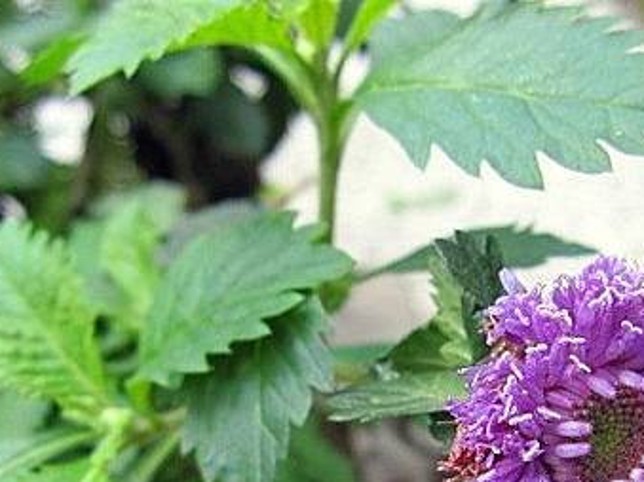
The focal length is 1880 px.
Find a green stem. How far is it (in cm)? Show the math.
Location: (327, 173)
Edges: (327, 241), (335, 105)
Apparent size = sqrt((335 - 327)^2 + (241 - 105)^2) = 136 px
Actual size ≈ 1.6 cm
Depth = focal length * actual size / apparent size = 1880 * 1.6 / 136 = 22.1 cm
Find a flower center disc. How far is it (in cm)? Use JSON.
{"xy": [616, 435], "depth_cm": 17.0}
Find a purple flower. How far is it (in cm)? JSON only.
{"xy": [601, 439], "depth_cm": 17.0}
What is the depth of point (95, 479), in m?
0.214
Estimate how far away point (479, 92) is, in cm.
19.4
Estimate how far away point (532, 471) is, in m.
0.168
